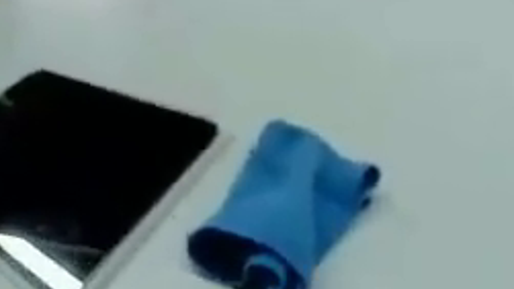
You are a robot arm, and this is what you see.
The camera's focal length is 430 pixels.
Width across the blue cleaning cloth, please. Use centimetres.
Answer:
A grasp on the blue cleaning cloth requires a jaw opening of about 5.8 cm.
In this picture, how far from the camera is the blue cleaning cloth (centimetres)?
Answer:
The depth of the blue cleaning cloth is 20.4 cm.
